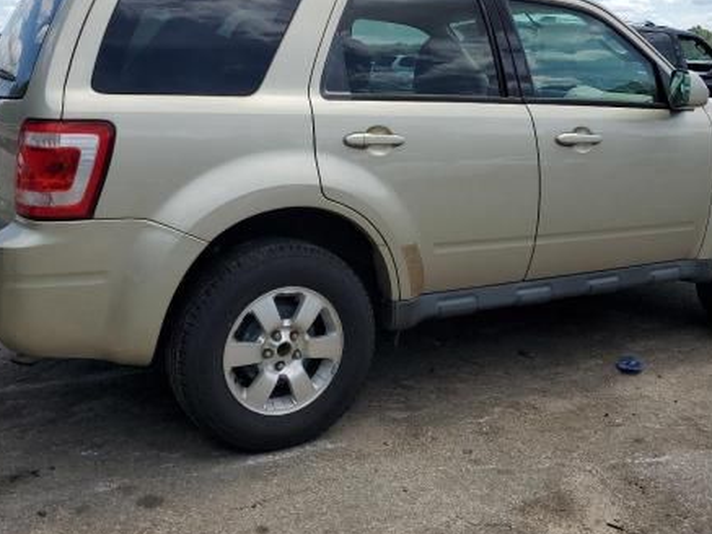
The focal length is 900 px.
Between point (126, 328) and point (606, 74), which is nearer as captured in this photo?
point (126, 328)

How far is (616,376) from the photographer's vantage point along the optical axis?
4.37 metres

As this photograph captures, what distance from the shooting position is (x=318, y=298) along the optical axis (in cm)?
344

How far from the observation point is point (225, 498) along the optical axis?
3184mm

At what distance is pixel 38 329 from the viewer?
10.1 feet

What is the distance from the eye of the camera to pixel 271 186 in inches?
127

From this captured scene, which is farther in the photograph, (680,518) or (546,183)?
(546,183)

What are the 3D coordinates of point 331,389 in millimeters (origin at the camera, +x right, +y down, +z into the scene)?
(-95, 480, 3555)

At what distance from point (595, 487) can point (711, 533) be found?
1.40 ft

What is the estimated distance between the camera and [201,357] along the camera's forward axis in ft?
10.6

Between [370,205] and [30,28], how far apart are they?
1465mm

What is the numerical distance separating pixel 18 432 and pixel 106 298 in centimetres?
98

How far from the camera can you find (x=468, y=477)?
131 inches

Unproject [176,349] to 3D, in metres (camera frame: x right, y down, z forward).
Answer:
(-0.64, 0.29, 3.25)

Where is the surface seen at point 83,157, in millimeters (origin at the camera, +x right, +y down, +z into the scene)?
(-899, -364, 2968)

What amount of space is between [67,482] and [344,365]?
1.10m

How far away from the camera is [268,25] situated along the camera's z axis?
335 cm

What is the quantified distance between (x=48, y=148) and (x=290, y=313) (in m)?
1.06

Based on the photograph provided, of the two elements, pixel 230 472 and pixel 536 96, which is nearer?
pixel 230 472

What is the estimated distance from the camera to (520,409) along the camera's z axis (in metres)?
3.96

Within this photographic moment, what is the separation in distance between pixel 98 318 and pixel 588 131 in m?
2.29
